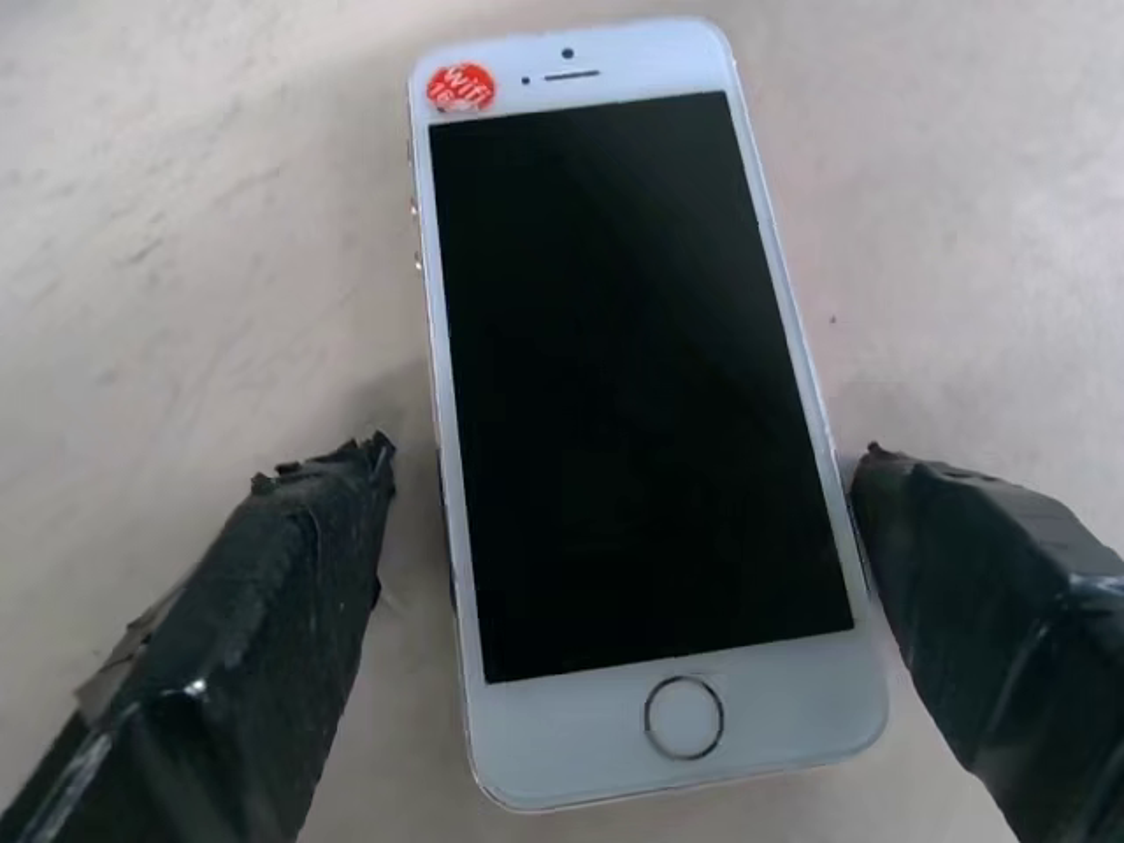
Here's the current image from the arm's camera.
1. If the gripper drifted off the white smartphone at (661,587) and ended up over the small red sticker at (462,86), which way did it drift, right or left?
Left
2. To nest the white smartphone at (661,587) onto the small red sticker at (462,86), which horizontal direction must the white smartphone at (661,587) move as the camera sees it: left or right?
Left
